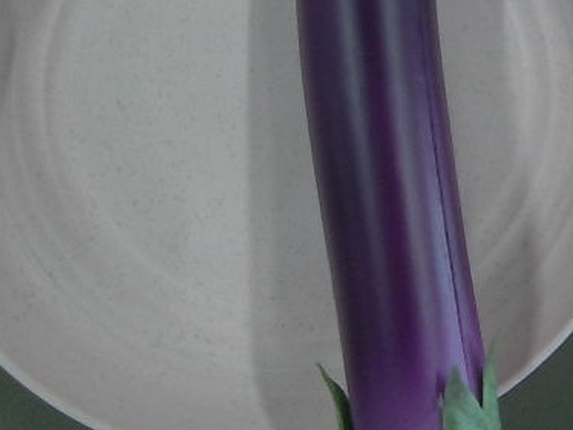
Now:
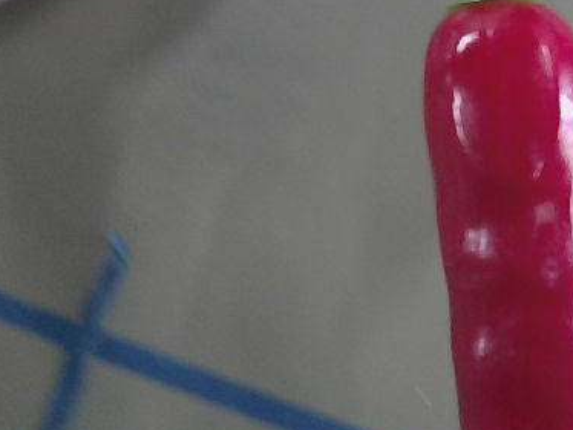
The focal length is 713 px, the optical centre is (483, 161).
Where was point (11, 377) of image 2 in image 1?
out of view
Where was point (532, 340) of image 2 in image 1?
out of view
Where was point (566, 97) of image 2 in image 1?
out of view
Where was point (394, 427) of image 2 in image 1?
out of view
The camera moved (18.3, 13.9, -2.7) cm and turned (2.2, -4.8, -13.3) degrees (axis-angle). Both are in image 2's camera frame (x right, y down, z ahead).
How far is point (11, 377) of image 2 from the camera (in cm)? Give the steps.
In image 1: out of view, so can't triangulate
Depth: about 25.1 cm
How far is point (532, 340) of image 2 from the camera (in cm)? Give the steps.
In image 1: out of view, so can't triangulate
Depth: about 13.2 cm
